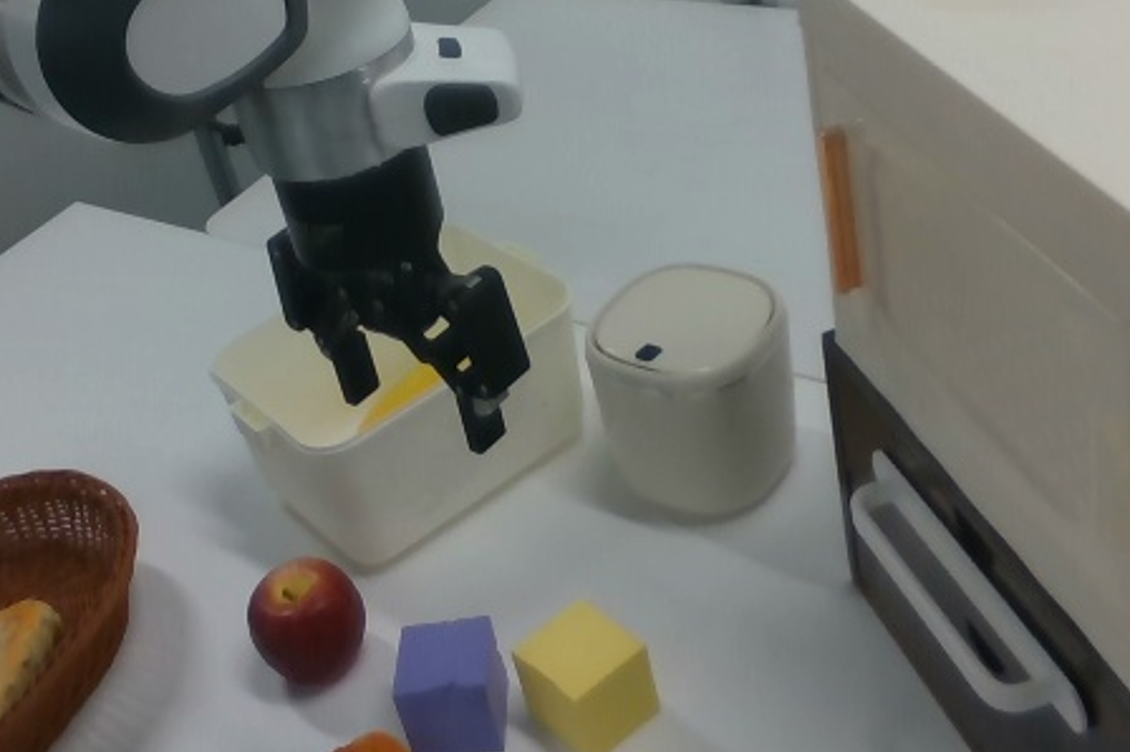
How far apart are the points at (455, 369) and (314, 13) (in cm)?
19.2
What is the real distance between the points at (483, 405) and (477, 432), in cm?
2.0
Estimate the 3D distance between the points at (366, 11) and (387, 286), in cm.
14.4
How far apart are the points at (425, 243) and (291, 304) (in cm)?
11.8
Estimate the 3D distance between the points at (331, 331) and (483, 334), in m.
0.10
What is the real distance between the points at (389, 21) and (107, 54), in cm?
14.0
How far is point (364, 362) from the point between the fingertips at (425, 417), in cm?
4.8
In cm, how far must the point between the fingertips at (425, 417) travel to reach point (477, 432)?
5.1
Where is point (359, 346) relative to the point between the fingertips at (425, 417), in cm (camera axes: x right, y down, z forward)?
-3.5, -3.6, 1.5
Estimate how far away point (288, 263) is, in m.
0.79
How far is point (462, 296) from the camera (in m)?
0.70
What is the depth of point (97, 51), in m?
0.57
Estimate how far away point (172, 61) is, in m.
0.58
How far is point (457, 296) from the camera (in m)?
0.70
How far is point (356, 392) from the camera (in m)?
0.82
